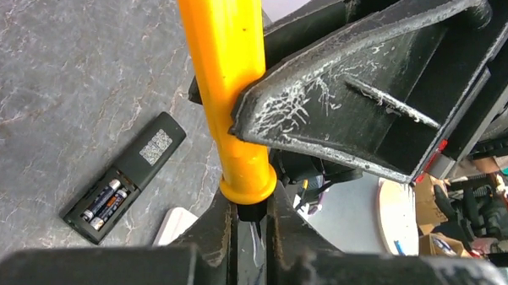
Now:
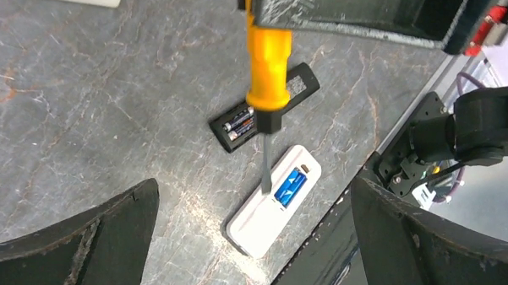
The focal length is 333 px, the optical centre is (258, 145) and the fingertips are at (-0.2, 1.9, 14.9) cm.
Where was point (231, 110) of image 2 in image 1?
[88, 191]
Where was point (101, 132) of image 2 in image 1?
out of view
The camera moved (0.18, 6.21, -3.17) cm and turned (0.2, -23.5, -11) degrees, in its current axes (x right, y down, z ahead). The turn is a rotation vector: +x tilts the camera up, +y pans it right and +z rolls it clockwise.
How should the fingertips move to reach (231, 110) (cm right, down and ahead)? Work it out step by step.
Match in image 1: (88, 191)
Lens distortion: small
With the camera's turn undone = (88, 191) rotated by (-0.2, 23.5, 11) degrees = (232, 170)
Shift in y = 170 - 110 = 60 px
Pixels from centre = 170 - 145 = 25 px
Depth = (focal length · move down - pixels from centre · move ahead) / shift = (333 · 6.21 - 25 · (-3.17)) / 60 = (2067.93 - (-79.25)) / 60 = 2147.18 / 60 = 35.8 cm
Right of the camera = (x - centre x) · depth / focal length = (231 - 258) · 35.8 / 333 = -2.9 cm
Down from the camera = (y - centre y) · depth / focal length = (110 - 145) · 35.8 / 333 = -3.8 cm
From the fingertips = (right, down, depth) - fingertips = (-2.9, -3.8, 35.8) - (-0.2, 1.9, 14.9) = (-2.7, -5.7, 20.9) cm
Between the fingers? no
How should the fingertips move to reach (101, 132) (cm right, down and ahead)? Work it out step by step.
Match in image 1: out of view, so can't triangulate
Depth ≈ 29.8 cm
Right of the camera ≈ -14.3 cm
Down from the camera ≈ -1.1 cm
From the fingertips = (right, down, depth) - fingertips = (-14.3, -1.1, 29.8) - (-0.2, 1.9, 14.9) = (-14.1, -3.0, 14.9) cm
Between the fingers? no
